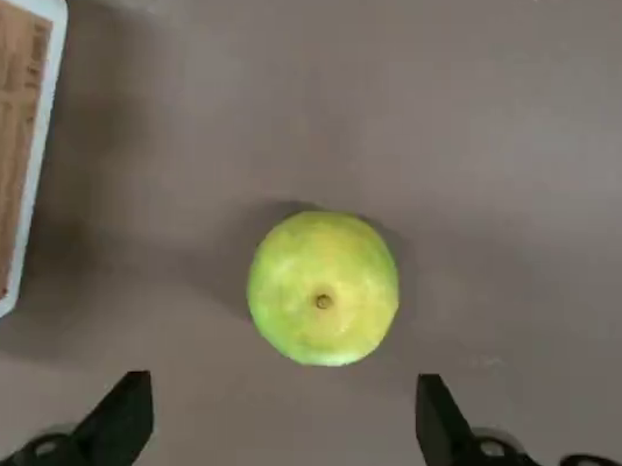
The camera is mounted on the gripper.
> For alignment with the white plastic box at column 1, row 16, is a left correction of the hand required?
yes
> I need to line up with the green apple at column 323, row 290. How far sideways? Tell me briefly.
Something like 13 millimetres to the right.
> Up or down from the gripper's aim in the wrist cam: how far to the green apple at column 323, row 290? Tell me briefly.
Should be 16 millimetres up.
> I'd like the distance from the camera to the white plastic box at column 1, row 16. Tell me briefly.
It's 195 millimetres away.
